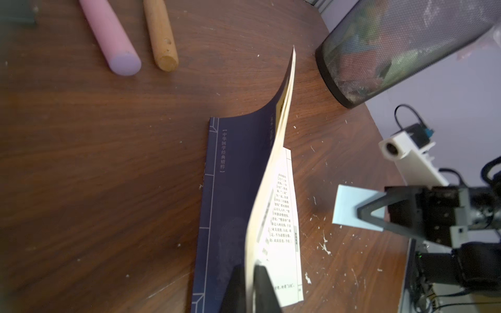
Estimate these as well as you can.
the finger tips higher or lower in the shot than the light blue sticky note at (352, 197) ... lower
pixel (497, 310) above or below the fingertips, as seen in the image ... below
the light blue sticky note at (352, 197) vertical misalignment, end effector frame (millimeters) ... down: 62
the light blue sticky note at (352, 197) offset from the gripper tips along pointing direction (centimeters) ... 14.5
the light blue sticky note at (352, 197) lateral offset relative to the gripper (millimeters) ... right: 147
